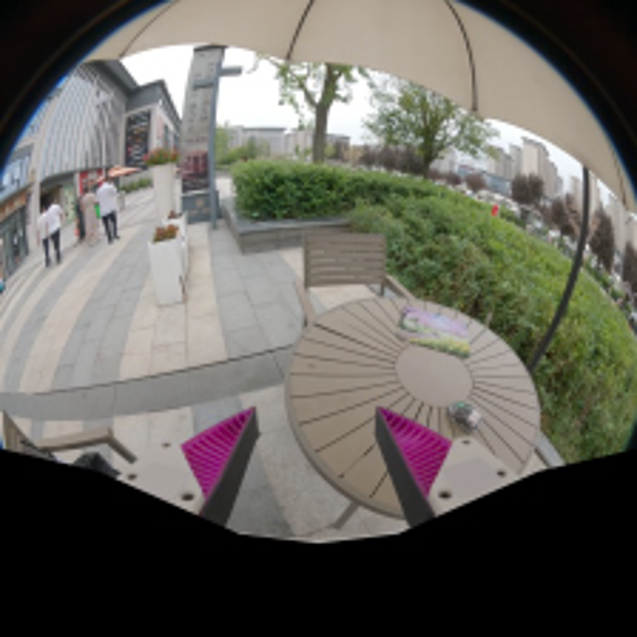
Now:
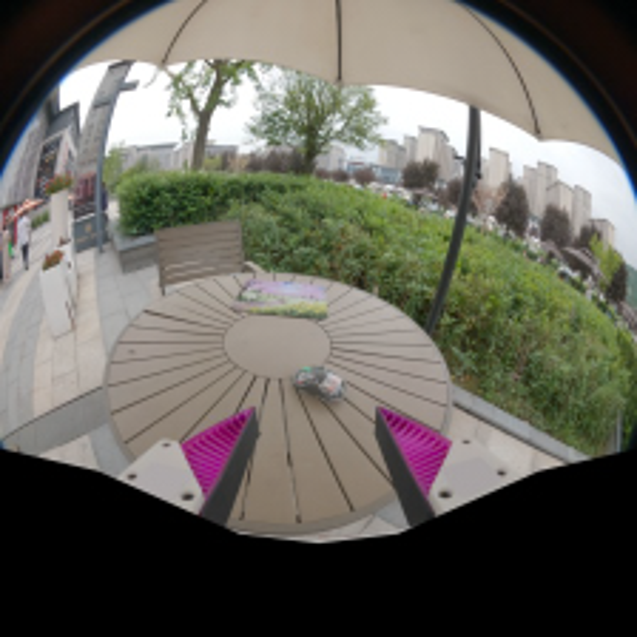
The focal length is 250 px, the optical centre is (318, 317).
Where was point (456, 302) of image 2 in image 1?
[553, 344]
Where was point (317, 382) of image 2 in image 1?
[465, 415]
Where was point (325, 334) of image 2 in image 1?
[468, 373]
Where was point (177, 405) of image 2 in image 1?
[364, 421]
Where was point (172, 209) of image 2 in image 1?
[296, 199]
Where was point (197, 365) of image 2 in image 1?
[376, 387]
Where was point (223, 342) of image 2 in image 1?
[395, 369]
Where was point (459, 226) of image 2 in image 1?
[570, 285]
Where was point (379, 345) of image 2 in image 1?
[503, 388]
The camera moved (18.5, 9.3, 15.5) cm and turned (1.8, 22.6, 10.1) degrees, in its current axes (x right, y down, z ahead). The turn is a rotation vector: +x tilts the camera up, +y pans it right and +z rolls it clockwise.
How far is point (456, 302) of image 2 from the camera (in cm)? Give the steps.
Same point in image 1: (553, 344)
Lens distortion: too large to triangulate
Estimated depth ≈ 166.6 cm
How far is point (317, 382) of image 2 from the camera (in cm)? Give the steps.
Same point in image 1: (465, 415)
Lens distortion: too large to triangulate
Estimated depth ≈ 44.6 cm
